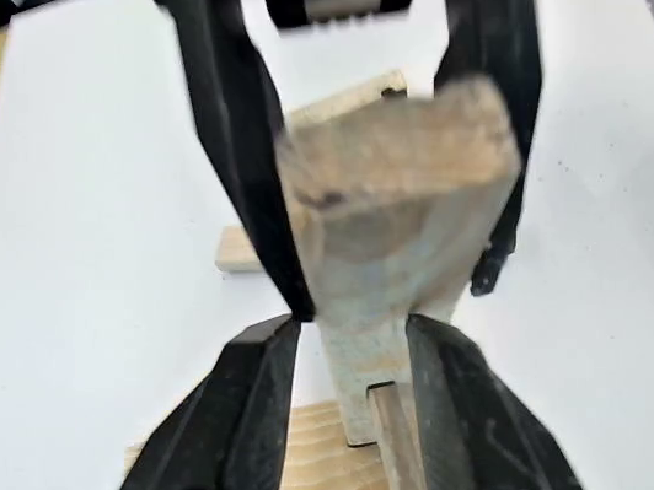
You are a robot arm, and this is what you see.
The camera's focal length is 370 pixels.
If I'm looking through this camera, how far away is the surface at (272, 338)? A rough figure will do. 7 cm
How far apart, point to point, are the surface at (250, 339) and the surface at (192, 0)? A rough figure will do. 7 cm
Guess how far the surface at (240, 144) is from the lens. A rough figure will do. 9 cm
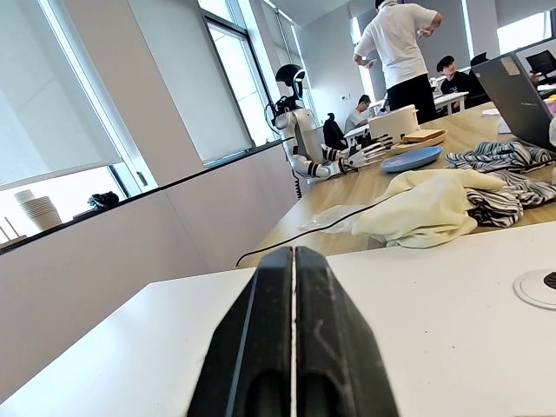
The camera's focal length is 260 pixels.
If I'm looking through this camera, how far away is the surface at (139, 334)? A rough figure will do. 44 cm
How far apart, point to point, are the surface at (146, 358) and the surface at (356, 248)? A rough figure will do. 36 cm
Guess how far the surface at (460, 198) is from the lens. A rough figure will do. 38 cm
